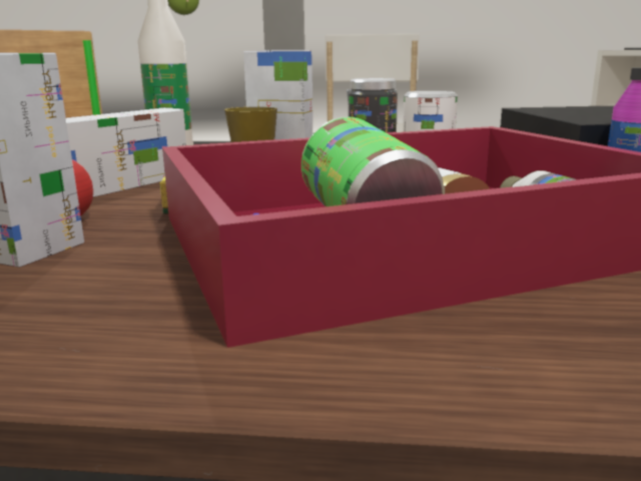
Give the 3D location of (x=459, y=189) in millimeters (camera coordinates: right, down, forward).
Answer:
(103, -37, 421)

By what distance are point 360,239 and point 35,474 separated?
1062 mm

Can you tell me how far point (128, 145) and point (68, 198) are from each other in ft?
0.781

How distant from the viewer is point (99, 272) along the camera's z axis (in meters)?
0.456

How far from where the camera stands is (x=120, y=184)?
0.727 m

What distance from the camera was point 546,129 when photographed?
77.9 centimetres

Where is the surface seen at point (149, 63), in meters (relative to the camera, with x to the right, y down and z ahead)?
(-0.278, -0.289, 0.937)

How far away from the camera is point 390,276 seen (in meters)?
0.361

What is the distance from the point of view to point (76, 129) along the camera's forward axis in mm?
665

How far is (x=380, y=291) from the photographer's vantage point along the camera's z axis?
1.186 feet

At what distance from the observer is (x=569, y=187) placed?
392 millimetres

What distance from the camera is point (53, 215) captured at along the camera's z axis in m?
0.493

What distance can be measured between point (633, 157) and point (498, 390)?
12.88 inches

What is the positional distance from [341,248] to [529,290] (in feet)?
0.506

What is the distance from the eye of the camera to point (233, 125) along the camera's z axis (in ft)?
2.568

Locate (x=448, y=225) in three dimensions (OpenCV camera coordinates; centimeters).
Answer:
(8.2, -0.9, 36.5)

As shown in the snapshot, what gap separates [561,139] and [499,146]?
3.76 inches
